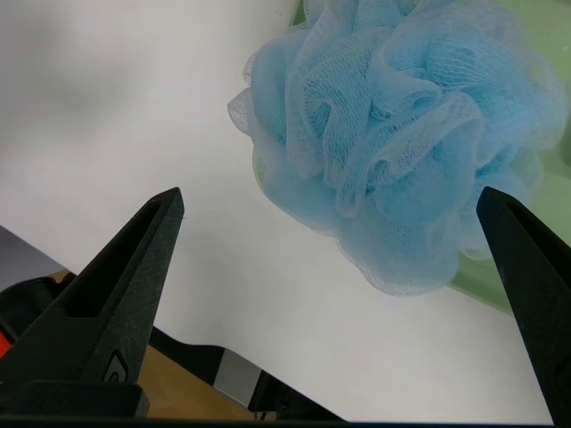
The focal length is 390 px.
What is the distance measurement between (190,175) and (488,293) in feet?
0.75

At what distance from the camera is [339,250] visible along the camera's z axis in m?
0.27

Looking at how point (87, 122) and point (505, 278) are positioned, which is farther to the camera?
point (87, 122)

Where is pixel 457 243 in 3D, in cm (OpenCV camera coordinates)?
(6.5, 1.1, 14.4)

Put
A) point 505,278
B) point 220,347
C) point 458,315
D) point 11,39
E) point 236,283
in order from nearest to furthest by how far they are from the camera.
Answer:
point 505,278 < point 458,315 < point 236,283 < point 220,347 < point 11,39

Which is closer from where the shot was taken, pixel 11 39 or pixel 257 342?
pixel 257 342

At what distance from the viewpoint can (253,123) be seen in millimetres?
148

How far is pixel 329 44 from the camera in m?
0.12

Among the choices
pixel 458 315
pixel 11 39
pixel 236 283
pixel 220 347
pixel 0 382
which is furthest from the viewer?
pixel 11 39

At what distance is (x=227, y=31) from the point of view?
0.897ft

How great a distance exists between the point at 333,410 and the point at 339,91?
0.849 ft

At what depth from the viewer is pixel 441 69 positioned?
12.1 centimetres

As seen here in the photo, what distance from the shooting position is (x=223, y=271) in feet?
1.04

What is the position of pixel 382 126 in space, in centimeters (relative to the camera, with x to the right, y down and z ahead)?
(3.1, -2.8, 12.2)

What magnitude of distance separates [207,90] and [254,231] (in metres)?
0.11

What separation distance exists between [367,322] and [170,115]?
8.60 inches

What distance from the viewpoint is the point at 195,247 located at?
0.32m

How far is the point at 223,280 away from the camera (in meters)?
0.32

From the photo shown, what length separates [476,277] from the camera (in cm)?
23.0

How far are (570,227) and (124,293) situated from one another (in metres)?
0.23

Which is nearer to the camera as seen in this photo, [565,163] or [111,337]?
[111,337]

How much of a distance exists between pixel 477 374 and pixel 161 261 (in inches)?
9.04

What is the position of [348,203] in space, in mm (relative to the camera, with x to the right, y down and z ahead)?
(22, -4, 138)
